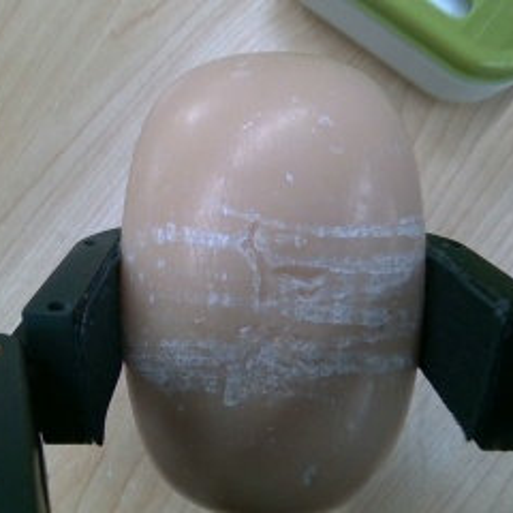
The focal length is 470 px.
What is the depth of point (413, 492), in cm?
17.5
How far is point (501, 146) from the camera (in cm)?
16.9
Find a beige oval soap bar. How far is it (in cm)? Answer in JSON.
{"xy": [272, 242], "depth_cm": 7.2}
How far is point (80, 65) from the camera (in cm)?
17.9
